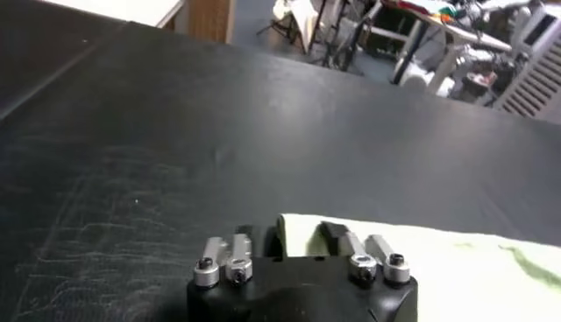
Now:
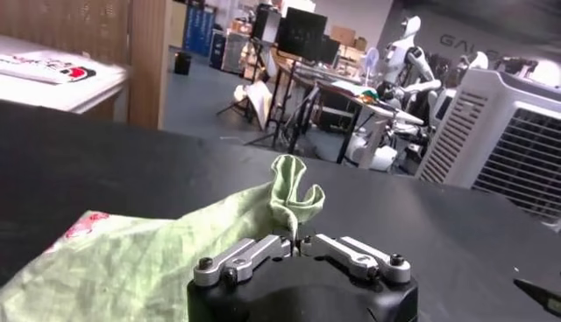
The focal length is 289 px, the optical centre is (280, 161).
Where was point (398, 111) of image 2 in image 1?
[481, 34]
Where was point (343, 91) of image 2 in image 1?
[414, 8]
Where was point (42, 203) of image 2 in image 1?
[195, 142]
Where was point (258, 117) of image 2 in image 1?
[301, 38]
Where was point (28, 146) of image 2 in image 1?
[145, 71]
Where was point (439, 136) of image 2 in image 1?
[535, 65]
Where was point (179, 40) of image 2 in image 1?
out of view
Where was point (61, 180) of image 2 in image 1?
[198, 114]
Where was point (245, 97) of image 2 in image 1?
[288, 15]
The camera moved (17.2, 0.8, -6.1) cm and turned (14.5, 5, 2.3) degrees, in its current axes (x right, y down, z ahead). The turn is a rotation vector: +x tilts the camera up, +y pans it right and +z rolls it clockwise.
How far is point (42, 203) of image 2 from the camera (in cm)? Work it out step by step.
Match in image 1: (195, 142)
Lens distortion: small
With the camera's turn undone = (195, 142) rotated by (-14.5, -5, -2.3) degrees = (166, 221)
Disparity in x = 166 - 42 = 124 px
Pixels from centre = 166 - 280 = -114 px
Depth = (focal length · move right - pixels from centre · move ahead) / disparity = (289 · 17.2 - (-114) · (-6.1)) / 124 = (4970.8 - 695.4) / 124 = 4275.4 / 124 = 34.5 cm
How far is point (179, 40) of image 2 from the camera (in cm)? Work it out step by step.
Match in image 1: out of view, so can't triangulate
Estimated depth ≈ 664.2 cm
